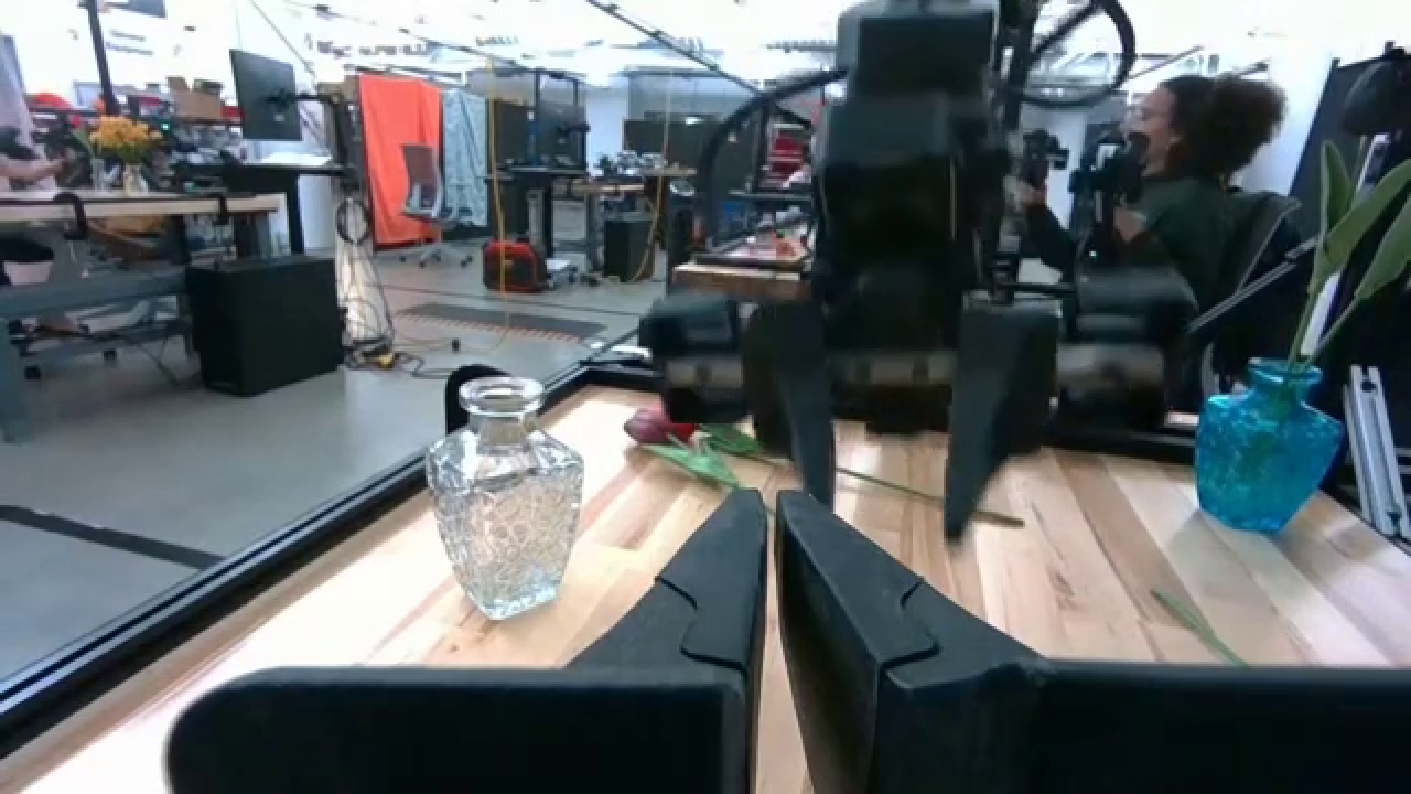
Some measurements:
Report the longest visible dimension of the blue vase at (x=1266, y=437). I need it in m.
About 0.135 m.
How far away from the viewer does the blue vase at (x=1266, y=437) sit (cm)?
About 52.0 cm.
